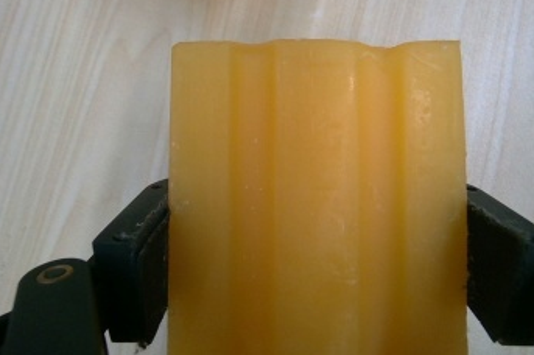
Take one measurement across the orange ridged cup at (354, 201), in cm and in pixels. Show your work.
Actual size ≈ 6.8 cm
Edge pixels: (170, 201), (466, 201)
Size in the image = 466 - 170 = 296 px
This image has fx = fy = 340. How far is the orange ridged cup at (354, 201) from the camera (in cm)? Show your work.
Depth = focal length * actual size / size in the image = 340 * 6.8 / 296 = 7.8 cm
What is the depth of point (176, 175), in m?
0.078
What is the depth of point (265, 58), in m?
0.076
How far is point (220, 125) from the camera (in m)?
0.077
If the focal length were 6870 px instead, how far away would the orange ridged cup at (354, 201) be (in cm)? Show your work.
Depth = focal length * actual size / size in the image = 6870 * 6.8 / 296 = 157.8 cm
